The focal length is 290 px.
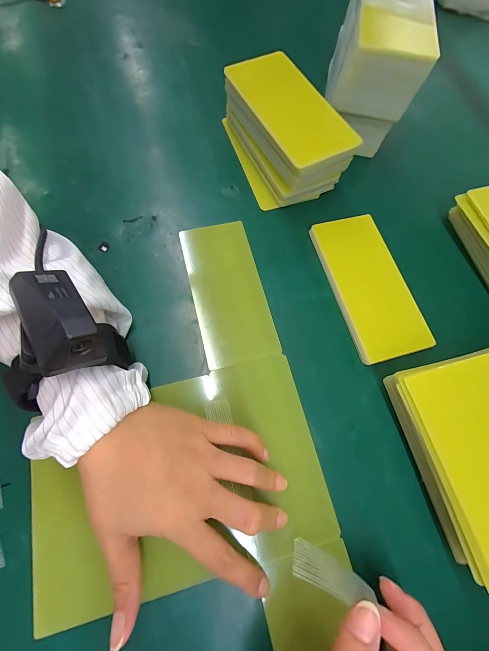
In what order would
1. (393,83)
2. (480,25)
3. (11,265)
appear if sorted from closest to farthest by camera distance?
(11,265) → (393,83) → (480,25)

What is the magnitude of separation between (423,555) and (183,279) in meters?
0.285

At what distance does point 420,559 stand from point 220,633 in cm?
14.8

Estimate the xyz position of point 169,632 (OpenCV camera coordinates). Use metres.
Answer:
(-0.050, 0.197, 0.196)

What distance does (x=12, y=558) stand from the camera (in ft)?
0.647

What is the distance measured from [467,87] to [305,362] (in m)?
0.457

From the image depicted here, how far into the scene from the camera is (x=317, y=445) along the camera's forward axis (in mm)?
238

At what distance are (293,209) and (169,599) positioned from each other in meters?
0.341

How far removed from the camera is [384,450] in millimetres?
243

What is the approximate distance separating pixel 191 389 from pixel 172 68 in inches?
16.15

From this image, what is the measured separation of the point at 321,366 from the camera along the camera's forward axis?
258 mm

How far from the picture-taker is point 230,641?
0.200 meters

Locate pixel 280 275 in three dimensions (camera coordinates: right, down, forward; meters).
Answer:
(0.034, -0.051, 0.280)

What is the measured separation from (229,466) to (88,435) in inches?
3.63

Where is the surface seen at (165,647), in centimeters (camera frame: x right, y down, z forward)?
(-5.2, 20.5, 19.5)

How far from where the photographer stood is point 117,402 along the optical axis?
183mm

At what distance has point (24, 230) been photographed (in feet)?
0.638

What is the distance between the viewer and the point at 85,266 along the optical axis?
217mm

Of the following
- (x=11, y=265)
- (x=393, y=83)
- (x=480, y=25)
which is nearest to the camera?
(x=11, y=265)

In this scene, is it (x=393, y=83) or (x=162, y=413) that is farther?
(x=393, y=83)

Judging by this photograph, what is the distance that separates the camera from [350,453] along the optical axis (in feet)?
0.783

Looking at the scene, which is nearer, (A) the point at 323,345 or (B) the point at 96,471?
(B) the point at 96,471
